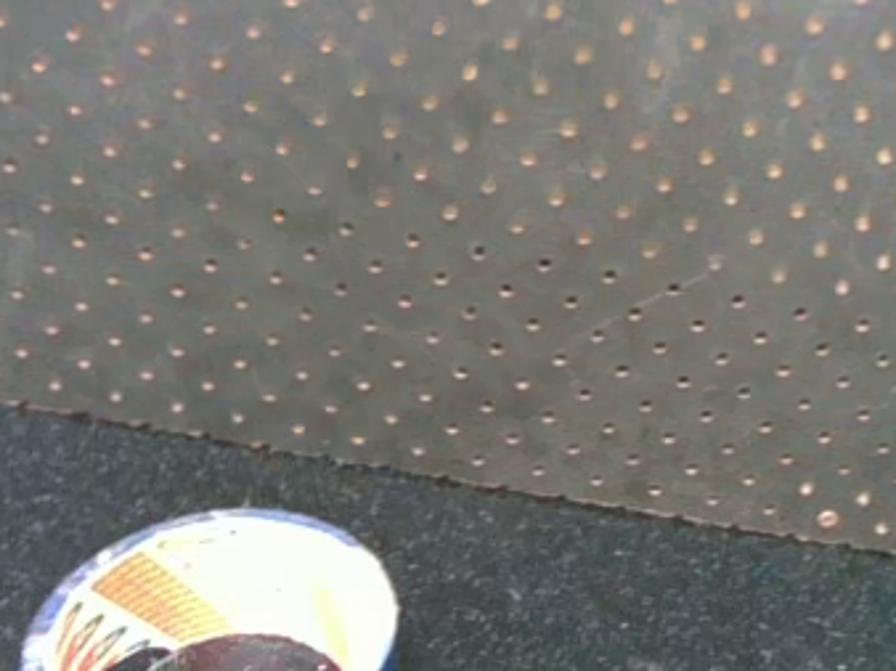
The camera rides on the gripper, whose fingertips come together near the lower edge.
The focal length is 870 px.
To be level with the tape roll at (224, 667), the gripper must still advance 12 cm.
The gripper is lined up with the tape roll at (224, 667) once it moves 11 cm to the left and 12 cm down.
